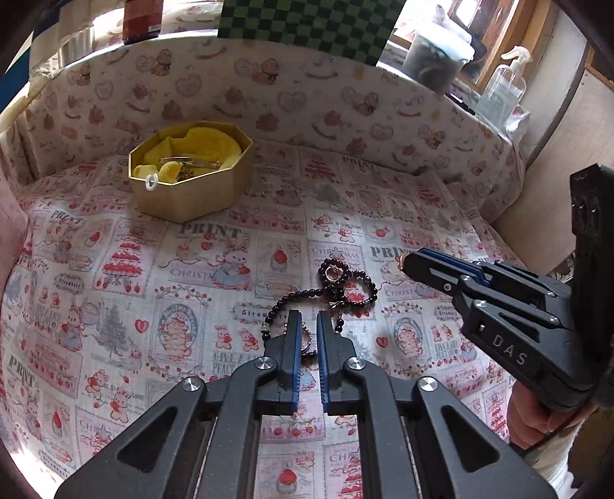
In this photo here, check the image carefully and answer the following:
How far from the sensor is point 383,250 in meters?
0.228

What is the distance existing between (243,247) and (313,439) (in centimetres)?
15.1

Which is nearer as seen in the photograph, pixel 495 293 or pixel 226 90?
pixel 495 293

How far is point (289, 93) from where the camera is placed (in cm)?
23.9

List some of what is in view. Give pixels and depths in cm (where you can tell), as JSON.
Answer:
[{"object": "ring", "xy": [332, 273]}, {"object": "printed bedcover", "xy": [115, 269], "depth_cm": 13.8}]

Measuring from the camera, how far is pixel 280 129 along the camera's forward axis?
0.939 feet

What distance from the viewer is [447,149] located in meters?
0.311

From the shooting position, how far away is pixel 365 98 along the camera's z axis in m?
0.247

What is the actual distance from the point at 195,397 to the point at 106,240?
0.572 ft

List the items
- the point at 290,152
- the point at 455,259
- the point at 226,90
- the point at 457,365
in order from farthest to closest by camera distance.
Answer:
the point at 290,152 > the point at 226,90 > the point at 457,365 > the point at 455,259

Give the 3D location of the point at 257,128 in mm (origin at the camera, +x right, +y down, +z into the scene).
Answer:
(-65, -172, 280)

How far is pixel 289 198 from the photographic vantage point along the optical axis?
23.4 cm

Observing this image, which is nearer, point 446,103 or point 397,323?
point 397,323

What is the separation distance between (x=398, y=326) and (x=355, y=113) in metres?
0.264

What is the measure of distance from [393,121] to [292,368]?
329mm

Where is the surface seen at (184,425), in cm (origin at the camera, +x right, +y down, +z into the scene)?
(-3.5, 4.8, 4.8)

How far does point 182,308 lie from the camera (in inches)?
5.60

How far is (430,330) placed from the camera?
184 millimetres
